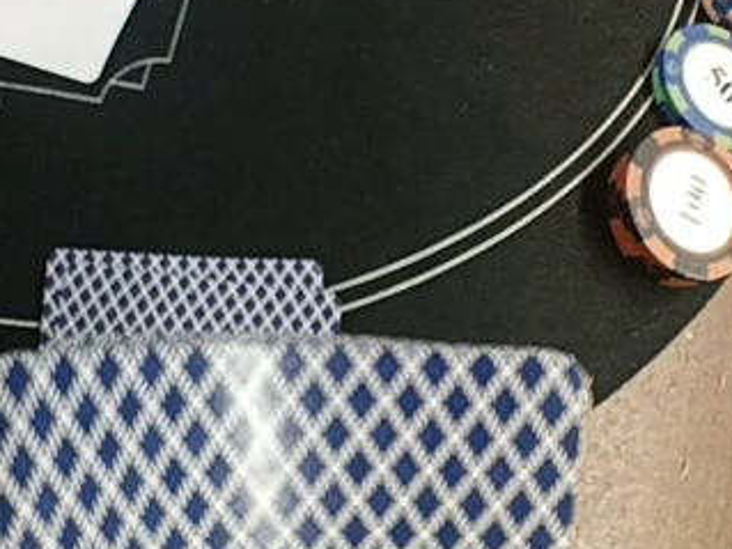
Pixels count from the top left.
What is the distance between the camera and the surface at [535, 432]? -> Around 2.6 inches
Find the distance between the surface at [583, 520] and the camera. -> Around 6.8 inches
checking depth order, the surface at [1, 531] or the surface at [448, 79] nearer the camera? -> The surface at [1, 531]
Given 10 inches, is the surface at [336, 60] nearer the camera than that? True or false? -> True
What is the distance between the camera and the surface at [297, 132]? -> Around 7.1 inches
Quick one: depth of the surface at [214, 260]? -> Around 6.7 inches
